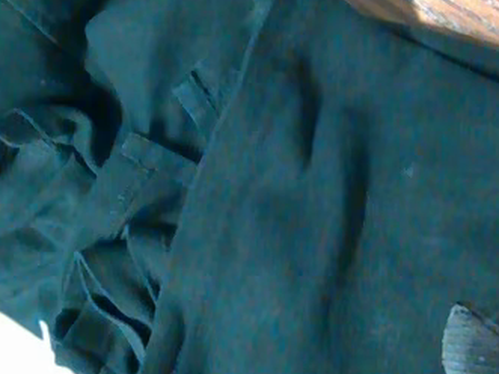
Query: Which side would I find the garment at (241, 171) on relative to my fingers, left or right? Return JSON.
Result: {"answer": "right"}
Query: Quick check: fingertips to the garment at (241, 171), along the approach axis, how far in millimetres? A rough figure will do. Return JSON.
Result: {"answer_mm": 110}
